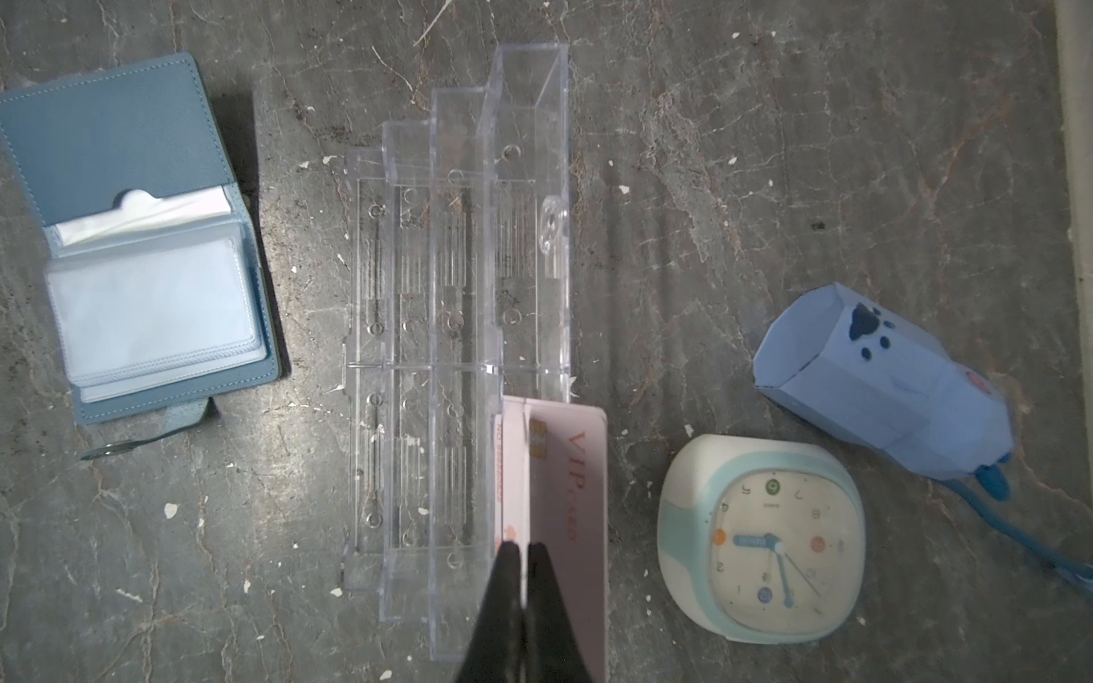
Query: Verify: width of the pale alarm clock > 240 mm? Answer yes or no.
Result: No
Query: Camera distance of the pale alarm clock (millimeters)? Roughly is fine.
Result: Around 197 mm.
